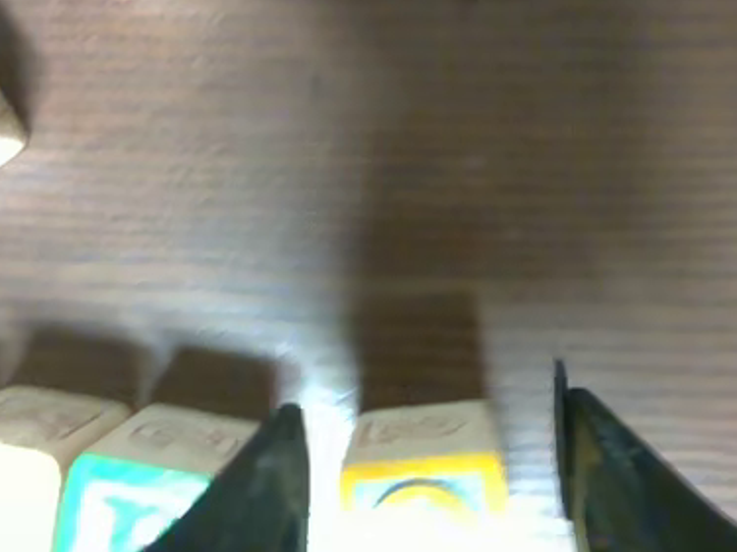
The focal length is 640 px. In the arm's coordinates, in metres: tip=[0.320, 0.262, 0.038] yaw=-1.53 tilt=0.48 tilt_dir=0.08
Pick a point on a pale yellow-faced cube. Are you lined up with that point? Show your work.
Pale yellow-faced cube: pixel (423, 466)
Going straight down, the gripper lands at: (424, 405)
Offset right in the image ≈ 0.001 m
Offset up in the image ≈ -0.007 m
Image right, in the arm's axes = (cos(yaw), sin(yaw)) = (cos(-1.53), sin(-1.53)) = (0.041, -0.999)
Image up, in the arm's axes = (-sin(yaw), cos(yaw)) = (0.999, 0.041)
Move = offset right × image right + offset up × image up = 0.001 × (0.041, -0.999) + (-0.007) × (0.999, 0.041) = (-0.007, -0.001) m
Target = tip + move = (0.320, 0.262) + (-0.007, -0.001) = (0.313, 0.261) m
Distance to move = √((-0.007)² + (-0.001)²) = 0.007 m
Lined up (within 0.02 m)? 0.007 < 0.02, so yes
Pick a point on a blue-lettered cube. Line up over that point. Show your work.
Blue-lettered cube: pixel (144, 472)
Going straight down, the gripper lands at: (424, 405)
Offset right in the image ≈ -0.048 m
Offset up in the image ≈ -0.009 m
Image right, in the arm's axes = (cos(yaw), sin(yaw)) = (cos(-1.53), sin(-1.53)) = (0.041, -0.999)
Image up, in the arm's axes = (-sin(yaw), cos(yaw)) = (0.999, 0.041)
Move = offset right × image right + offset up × image up = -0.048 × (0.041, -0.999) + (-0.009) × (0.999, 0.041) = (-0.011, 0.048) m
Target = tip + move = (0.320, 0.262) + (-0.011, 0.048) = (0.309, 0.310) m
Distance to move = √((-0.011)² + 0.048²) = 0.049 m
Lined up before the move (within 0.02 m)? 0.049 ≥ 0.02, so no
